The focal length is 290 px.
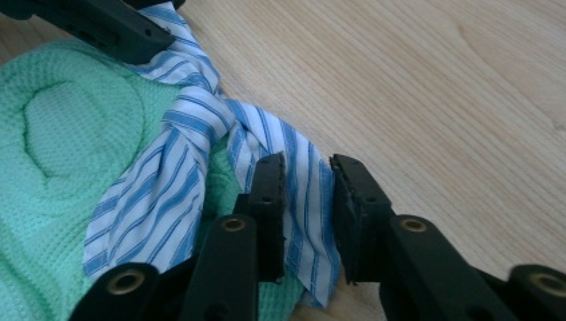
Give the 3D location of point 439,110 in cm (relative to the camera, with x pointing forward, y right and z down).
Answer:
(11.9, 6.5, -2.0)

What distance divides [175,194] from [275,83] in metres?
0.066

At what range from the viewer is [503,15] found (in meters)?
0.129

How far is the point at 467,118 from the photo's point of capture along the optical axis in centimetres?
11.7

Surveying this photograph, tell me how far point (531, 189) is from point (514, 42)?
6.5cm

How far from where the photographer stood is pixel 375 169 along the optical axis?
0.374 feet

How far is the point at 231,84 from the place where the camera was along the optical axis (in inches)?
5.07

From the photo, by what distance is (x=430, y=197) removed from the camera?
11.0 cm

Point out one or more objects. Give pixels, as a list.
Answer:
- white tie (180, 143)

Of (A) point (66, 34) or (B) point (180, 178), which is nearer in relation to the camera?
(B) point (180, 178)

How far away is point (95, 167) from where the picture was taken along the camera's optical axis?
11.5 cm

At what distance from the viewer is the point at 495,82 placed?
0.121 m

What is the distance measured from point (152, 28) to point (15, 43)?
0.277ft

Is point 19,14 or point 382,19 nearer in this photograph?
point 19,14

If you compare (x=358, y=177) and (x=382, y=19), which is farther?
(x=382, y=19)

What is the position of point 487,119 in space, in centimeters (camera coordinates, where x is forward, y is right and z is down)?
(11.7, 8.3, -1.6)

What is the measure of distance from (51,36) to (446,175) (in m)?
0.193

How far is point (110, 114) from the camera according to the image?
124mm
